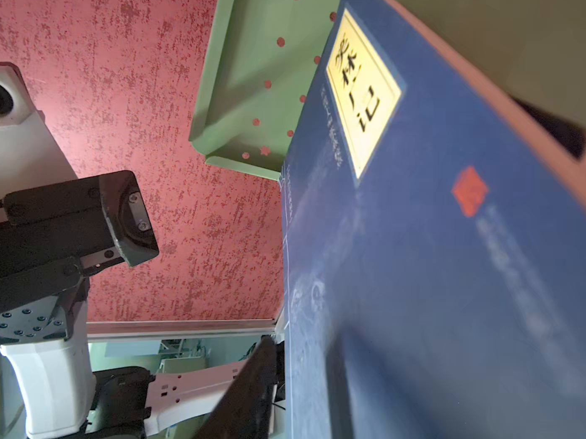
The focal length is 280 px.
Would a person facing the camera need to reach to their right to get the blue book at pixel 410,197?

no

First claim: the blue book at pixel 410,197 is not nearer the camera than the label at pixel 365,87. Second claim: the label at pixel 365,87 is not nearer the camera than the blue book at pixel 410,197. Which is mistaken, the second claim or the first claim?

the first claim

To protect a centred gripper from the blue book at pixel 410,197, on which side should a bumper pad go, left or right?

right

